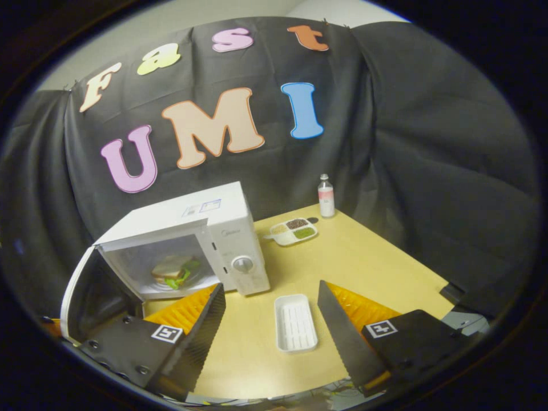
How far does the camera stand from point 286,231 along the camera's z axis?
2.223 ft

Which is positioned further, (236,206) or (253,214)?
(253,214)

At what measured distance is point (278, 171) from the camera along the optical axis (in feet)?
2.530

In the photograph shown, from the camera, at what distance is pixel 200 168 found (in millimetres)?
689

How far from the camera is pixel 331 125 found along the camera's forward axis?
735mm

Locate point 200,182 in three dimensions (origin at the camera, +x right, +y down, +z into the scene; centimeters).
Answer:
(-30.4, -11.0, 71.1)

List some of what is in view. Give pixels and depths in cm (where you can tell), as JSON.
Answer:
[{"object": "compartment dish", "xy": [293, 231], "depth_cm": 66.9}, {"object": "bottle", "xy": [325, 196], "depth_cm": 69.3}, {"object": "sandwich", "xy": [173, 269], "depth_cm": 43.2}, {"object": "open door", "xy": [74, 291]}, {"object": "microwave", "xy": [199, 228], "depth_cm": 35.1}, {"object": "empty white tray", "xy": [294, 322], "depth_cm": 30.3}]

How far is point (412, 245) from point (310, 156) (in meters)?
0.780

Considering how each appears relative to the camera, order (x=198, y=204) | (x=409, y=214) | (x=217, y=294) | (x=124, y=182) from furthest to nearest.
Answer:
(x=409, y=214), (x=124, y=182), (x=198, y=204), (x=217, y=294)

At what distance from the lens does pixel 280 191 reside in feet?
2.648

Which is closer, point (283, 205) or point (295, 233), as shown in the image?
point (295, 233)

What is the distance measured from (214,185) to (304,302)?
0.600 m

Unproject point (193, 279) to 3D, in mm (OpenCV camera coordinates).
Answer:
(-225, 236, 436)

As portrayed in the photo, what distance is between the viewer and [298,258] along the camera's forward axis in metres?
0.531

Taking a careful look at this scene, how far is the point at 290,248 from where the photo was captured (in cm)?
59.0

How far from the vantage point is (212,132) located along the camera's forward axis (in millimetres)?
640

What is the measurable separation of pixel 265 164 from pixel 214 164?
0.212 metres

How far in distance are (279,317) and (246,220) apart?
0.819ft
